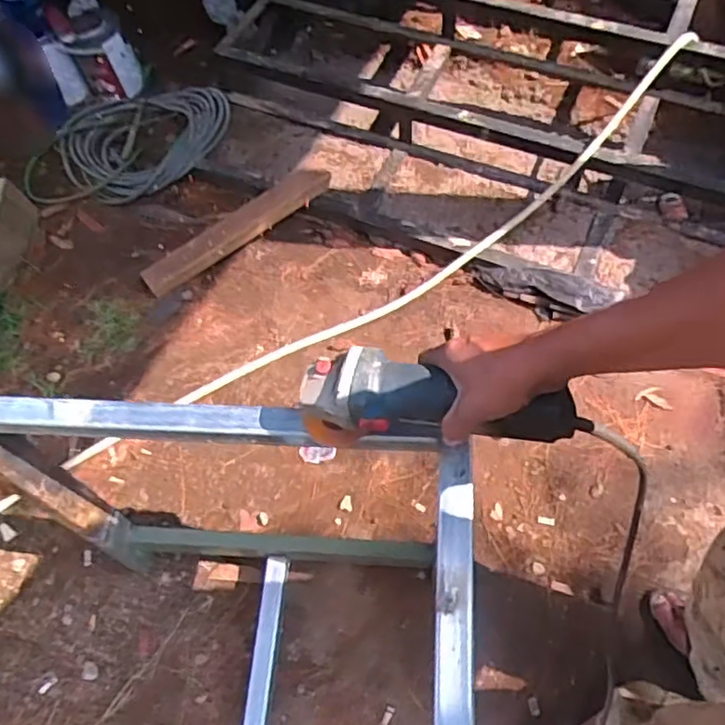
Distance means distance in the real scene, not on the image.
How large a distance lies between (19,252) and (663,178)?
152.2 cm

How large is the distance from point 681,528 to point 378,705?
64.4 cm

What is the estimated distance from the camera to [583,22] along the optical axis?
153.2 centimetres

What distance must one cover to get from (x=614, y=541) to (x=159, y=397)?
0.963 meters

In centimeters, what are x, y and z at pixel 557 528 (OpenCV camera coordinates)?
(36.7, 31.3, 120.4)

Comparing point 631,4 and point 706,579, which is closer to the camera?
point 706,579

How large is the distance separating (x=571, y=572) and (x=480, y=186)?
94.5cm

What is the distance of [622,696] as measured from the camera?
3.029ft

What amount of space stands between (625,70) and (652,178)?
22.45 inches

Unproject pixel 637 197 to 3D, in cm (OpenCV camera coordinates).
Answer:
(68.3, -41.0, 158.6)

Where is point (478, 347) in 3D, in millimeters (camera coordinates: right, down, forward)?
(98, -13, 543)

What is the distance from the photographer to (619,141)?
1.657m

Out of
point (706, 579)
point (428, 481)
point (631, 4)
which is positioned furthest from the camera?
point (631, 4)

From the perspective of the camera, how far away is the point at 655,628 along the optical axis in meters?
1.074

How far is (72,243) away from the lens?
161.4 centimetres

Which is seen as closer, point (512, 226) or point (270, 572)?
point (270, 572)

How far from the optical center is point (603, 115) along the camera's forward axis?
5.747ft

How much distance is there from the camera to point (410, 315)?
1482 millimetres

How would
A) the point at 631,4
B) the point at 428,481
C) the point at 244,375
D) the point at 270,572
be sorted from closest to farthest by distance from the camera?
the point at 270,572
the point at 428,481
the point at 244,375
the point at 631,4

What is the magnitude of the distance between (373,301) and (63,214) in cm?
85.2

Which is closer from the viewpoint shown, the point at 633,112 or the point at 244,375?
the point at 244,375

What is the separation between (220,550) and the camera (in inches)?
44.79

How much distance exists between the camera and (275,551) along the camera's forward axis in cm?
111.3
